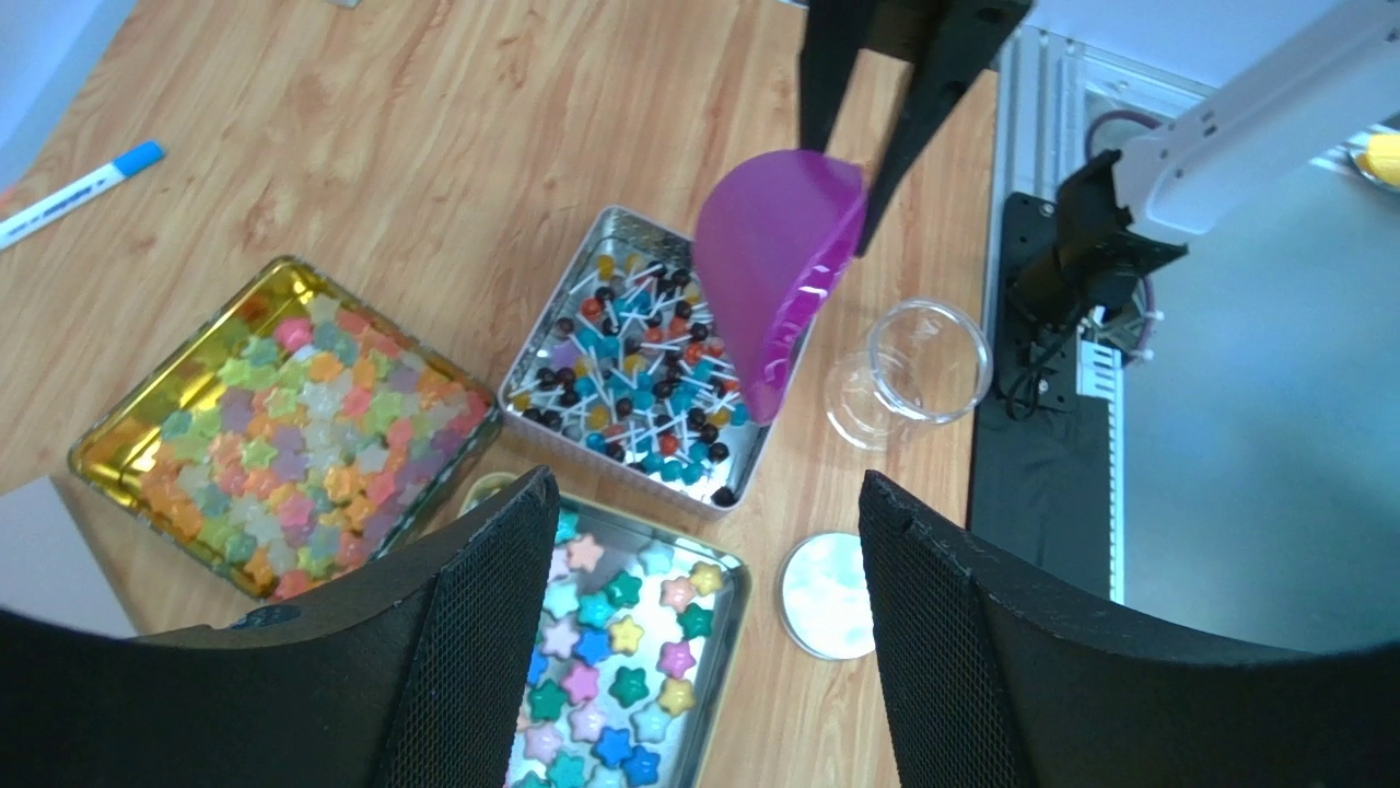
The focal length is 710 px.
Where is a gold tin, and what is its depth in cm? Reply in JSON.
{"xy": [280, 424], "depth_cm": 45.2}
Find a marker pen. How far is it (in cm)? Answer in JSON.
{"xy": [74, 189], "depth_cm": 47.4}
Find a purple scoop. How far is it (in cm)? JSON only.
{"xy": [773, 270], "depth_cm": 19.4}
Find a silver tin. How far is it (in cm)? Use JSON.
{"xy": [641, 361], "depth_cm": 51.2}
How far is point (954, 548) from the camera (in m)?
0.10
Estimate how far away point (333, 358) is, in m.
0.47
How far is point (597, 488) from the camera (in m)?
0.49
